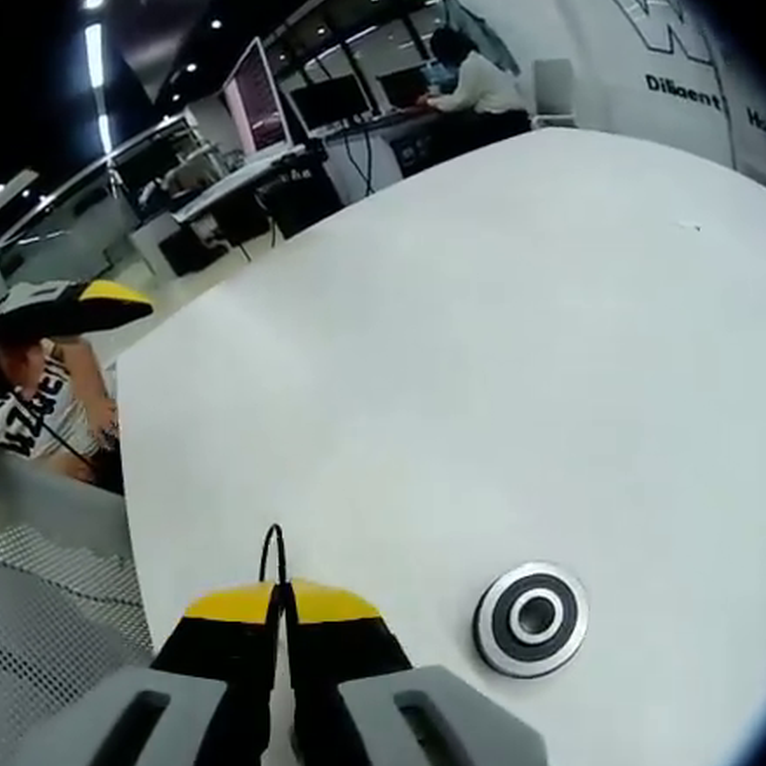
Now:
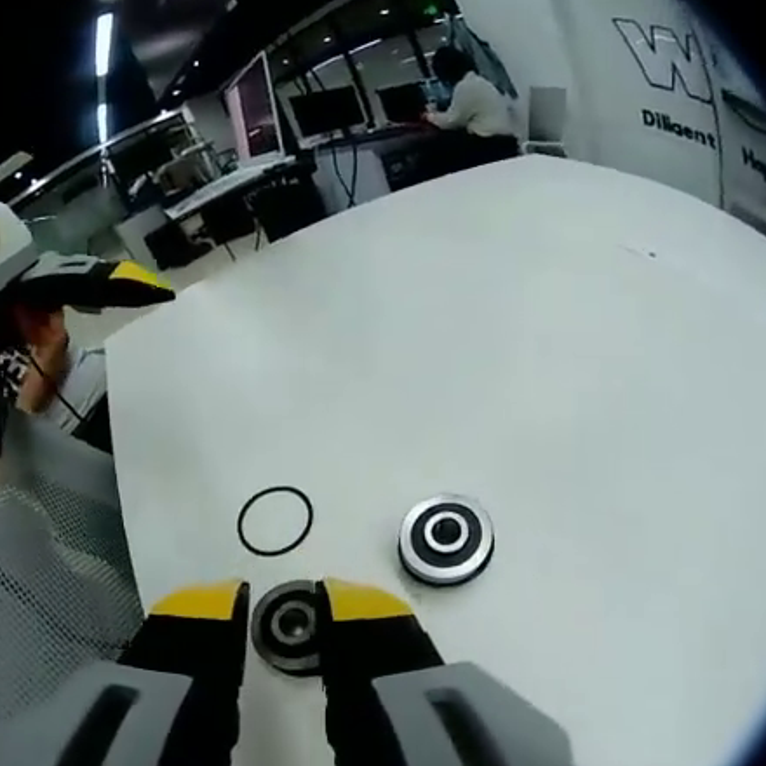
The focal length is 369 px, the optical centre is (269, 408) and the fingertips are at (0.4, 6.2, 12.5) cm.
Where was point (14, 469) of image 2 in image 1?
[7, 527]
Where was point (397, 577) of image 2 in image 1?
[468, 660]
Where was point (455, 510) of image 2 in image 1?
[548, 586]
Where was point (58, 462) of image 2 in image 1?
[58, 512]
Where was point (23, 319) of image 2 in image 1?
[2, 357]
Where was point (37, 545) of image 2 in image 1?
[38, 615]
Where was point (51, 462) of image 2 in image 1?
[50, 513]
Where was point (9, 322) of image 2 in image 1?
out of view
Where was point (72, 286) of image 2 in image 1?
[44, 316]
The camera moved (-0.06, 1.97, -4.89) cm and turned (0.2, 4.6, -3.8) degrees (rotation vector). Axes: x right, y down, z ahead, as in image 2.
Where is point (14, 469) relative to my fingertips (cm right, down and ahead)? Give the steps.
Match in image 1: (7, 527)
Lens distortion: too large to triangulate
Estimated depth ≈ 21.5 cm
Right of the camera ≈ -18.2 cm
Down from the camera ≈ 4.3 cm
From the fingertips = (right, down, depth) - fingertips = (-18.2, 4.3, 21.5) - (0.4, 6.2, 12.5) = (-18.6, -1.9, 9.0) cm
Between the fingers? no
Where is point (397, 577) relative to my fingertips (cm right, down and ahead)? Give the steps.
Match in image 1: (468, 660)
Lens distortion: too large to triangulate
Estimated depth ≈ 14.7 cm
Right of the camera ≈ 5.8 cm
Down from the camera ≈ 7.6 cm
From the fingertips = (right, down, depth) - fingertips = (5.8, 7.6, 14.7) - (0.4, 6.2, 12.5) = (5.4, 1.4, 2.2) cm
Between the fingers? no
